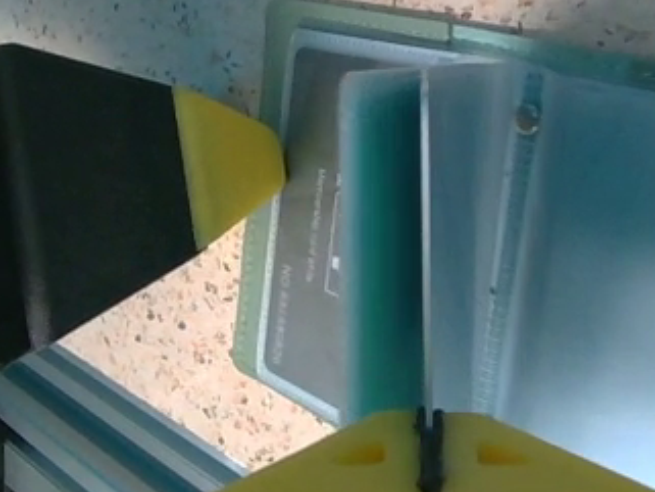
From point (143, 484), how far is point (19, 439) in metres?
0.089

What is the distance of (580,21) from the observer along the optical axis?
150mm

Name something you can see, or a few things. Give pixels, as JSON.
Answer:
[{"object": "thin inner sleeve leaf", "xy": [425, 254]}]

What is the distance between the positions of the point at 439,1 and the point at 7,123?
0.092m

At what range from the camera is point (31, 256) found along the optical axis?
6.33 inches

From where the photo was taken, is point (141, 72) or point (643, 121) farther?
point (141, 72)

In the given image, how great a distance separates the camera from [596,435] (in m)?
0.155

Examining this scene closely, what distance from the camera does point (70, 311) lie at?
6.49 inches

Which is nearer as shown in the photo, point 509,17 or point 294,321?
point 509,17

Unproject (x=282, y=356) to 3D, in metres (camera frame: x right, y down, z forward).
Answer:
(-0.012, 0.030, 0.230)

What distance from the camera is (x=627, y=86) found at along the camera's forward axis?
144 mm

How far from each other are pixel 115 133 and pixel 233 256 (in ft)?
0.251

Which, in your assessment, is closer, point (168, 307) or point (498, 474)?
point (498, 474)

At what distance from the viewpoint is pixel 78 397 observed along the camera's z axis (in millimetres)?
321

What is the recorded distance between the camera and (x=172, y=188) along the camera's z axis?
17.4 cm

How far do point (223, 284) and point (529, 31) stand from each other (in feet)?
0.410

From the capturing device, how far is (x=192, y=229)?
0.177m

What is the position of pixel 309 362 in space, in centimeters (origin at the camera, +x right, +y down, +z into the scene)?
(-0.4, 3.1, 22.1)
